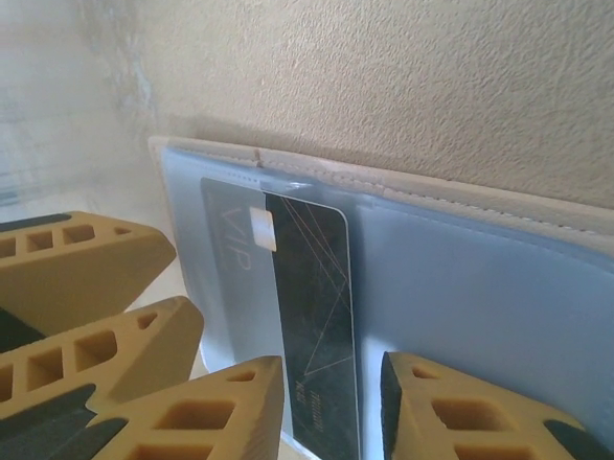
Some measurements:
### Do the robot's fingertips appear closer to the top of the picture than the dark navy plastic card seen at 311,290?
no

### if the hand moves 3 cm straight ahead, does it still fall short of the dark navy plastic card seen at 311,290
no

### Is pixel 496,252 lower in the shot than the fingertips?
no

